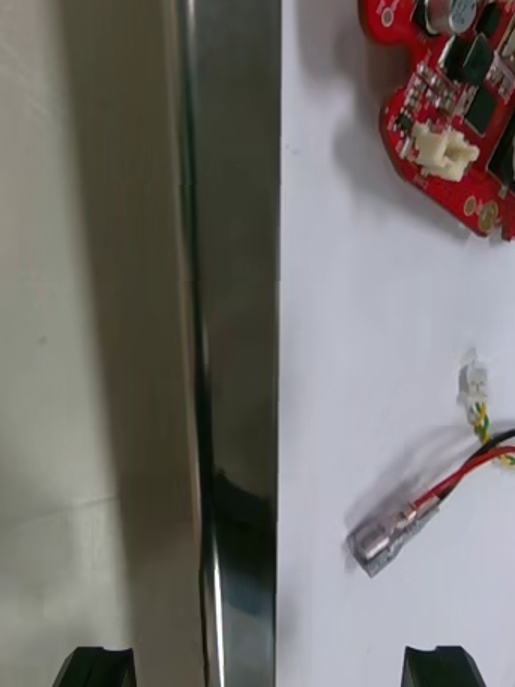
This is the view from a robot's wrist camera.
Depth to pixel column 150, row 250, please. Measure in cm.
Roughly 9.8 centimetres from the viewpoint.

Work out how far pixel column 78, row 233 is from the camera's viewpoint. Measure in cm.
It's 9.2 centimetres away.

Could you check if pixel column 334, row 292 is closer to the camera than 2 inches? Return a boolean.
False

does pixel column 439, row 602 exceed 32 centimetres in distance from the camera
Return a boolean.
False

